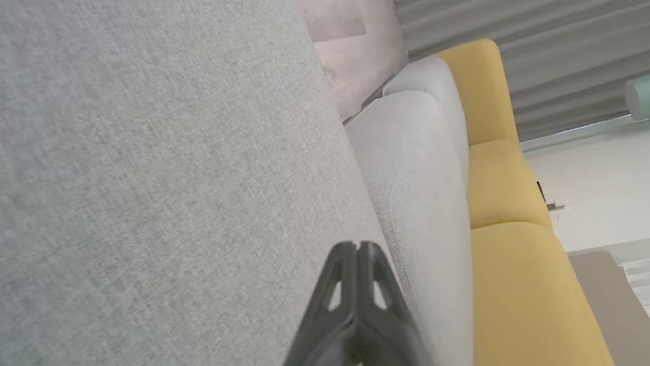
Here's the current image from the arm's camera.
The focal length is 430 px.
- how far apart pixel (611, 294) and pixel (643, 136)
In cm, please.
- Around 179.9 cm, point to point.
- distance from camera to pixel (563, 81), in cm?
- Roughly 326.5 cm.
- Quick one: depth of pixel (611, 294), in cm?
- Depth: 148.9 cm.
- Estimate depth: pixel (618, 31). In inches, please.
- 120.3 in, roughly.
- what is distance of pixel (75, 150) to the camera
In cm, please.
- I'd estimate 13.5 cm.
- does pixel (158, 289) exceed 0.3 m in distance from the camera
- no
